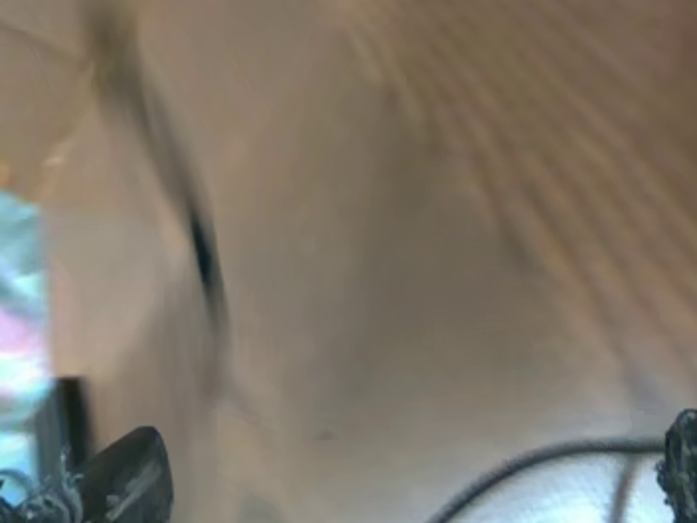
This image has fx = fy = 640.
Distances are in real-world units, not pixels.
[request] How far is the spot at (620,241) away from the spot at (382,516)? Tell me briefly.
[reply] Estimated: 16.6 cm.
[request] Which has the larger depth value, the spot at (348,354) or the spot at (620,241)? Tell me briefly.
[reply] My answer is the spot at (348,354).
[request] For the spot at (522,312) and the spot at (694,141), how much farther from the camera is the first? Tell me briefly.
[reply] Approximately 3.9 cm.
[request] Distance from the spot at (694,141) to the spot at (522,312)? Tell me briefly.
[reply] Just about 9.6 cm.
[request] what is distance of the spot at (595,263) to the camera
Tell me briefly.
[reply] 24.9 cm, roughly.
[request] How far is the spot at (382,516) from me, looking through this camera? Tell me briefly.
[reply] 29.9 cm, roughly.
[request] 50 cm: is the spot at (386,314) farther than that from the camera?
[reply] No.
